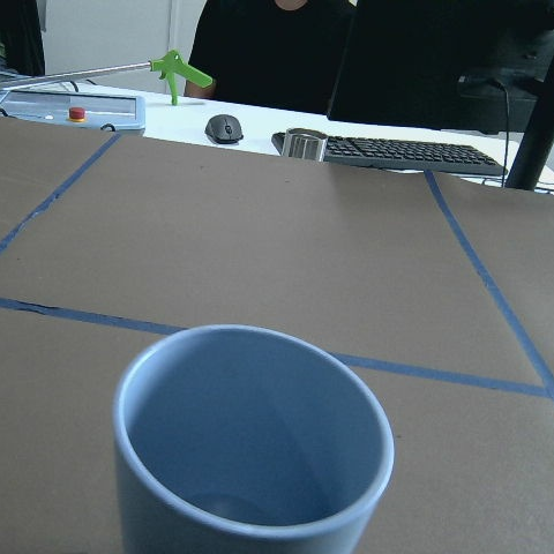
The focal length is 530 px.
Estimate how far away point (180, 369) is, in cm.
18.1
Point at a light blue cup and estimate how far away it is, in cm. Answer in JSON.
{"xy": [254, 444], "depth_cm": 20.3}
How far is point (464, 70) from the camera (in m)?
0.719
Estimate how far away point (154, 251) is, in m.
0.446
